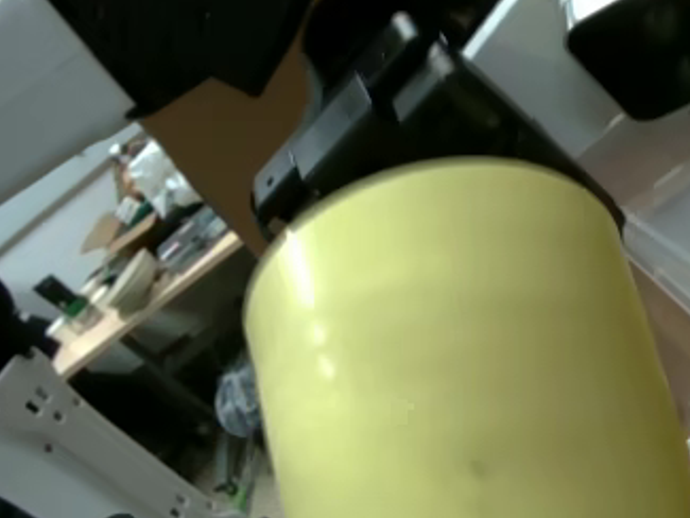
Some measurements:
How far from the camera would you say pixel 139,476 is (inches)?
15.8

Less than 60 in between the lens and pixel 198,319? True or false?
false

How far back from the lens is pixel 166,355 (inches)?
106.1

